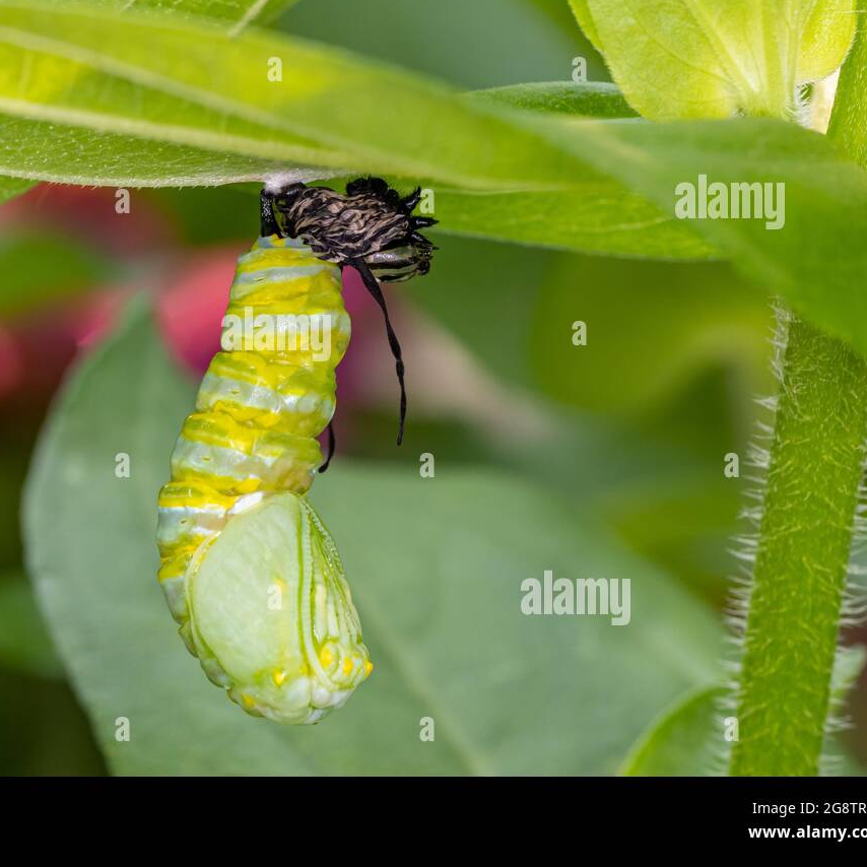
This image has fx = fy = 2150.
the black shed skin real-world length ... 1.2 cm.
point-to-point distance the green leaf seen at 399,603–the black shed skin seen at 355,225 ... 5.7 cm.
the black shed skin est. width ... 0.6 cm.
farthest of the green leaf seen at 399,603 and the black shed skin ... The green leaf.
